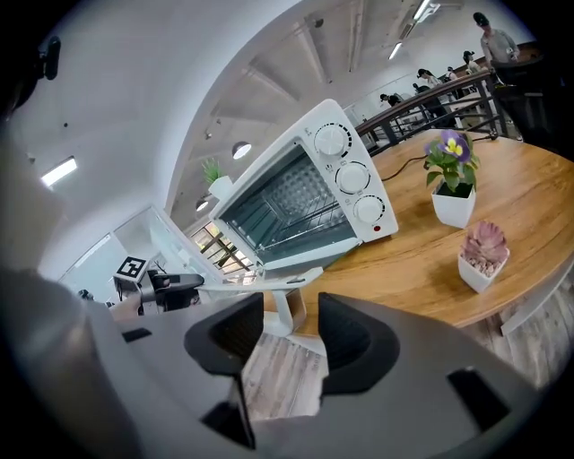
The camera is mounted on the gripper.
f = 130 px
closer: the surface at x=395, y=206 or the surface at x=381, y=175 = surface at x=395, y=206
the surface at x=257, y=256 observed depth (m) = 0.431
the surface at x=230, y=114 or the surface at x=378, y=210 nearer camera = surface at x=378, y=210
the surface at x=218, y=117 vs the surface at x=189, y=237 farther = surface at x=189, y=237
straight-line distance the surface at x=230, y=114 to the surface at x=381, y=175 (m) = 4.163
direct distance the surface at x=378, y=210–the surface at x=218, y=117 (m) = 4.102
